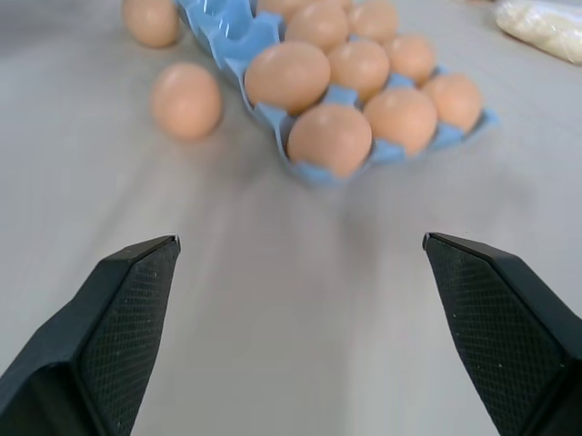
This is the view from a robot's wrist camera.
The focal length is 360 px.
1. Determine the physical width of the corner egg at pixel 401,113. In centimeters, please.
4.0
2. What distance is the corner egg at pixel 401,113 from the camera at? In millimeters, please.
196
